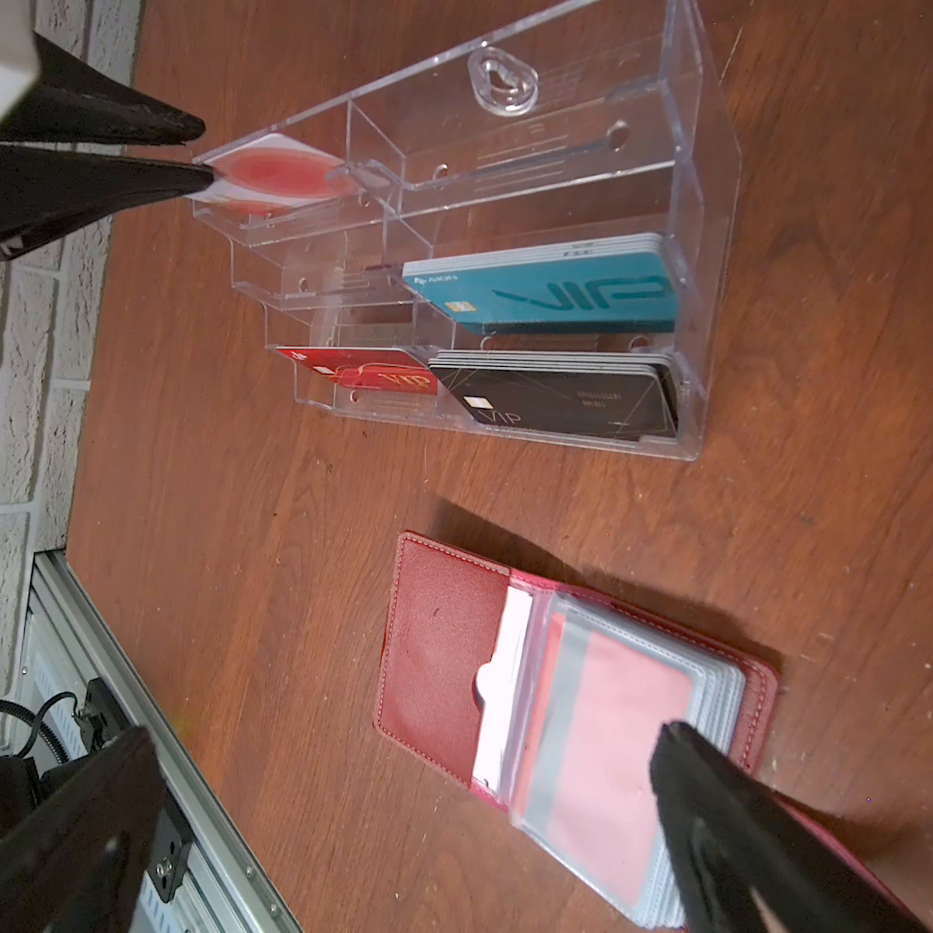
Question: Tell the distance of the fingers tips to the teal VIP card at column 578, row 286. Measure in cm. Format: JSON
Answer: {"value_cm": 13.2}

